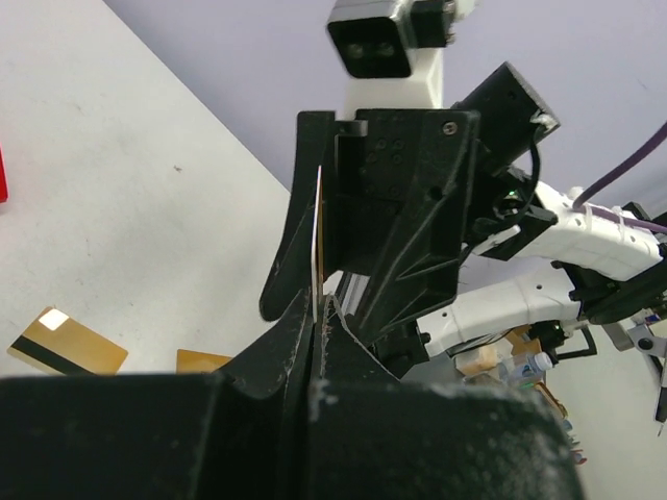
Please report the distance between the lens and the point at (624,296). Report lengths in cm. 45.2 centimeters
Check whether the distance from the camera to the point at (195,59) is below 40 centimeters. no
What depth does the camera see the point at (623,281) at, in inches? 17.7 inches
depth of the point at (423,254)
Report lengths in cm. 21.9 centimeters
